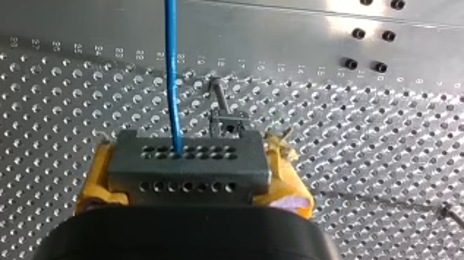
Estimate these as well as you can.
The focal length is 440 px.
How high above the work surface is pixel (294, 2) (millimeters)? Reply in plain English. Its height is 0 mm.
